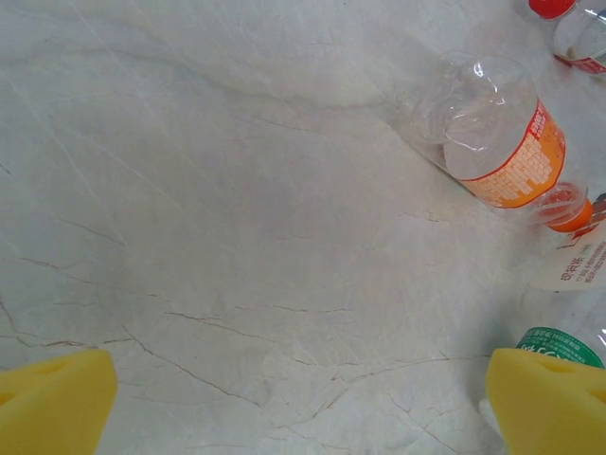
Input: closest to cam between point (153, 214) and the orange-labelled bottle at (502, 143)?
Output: point (153, 214)
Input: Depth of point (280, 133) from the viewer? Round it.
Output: 18 cm
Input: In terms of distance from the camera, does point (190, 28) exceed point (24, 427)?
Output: yes
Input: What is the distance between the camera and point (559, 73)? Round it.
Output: 33 cm
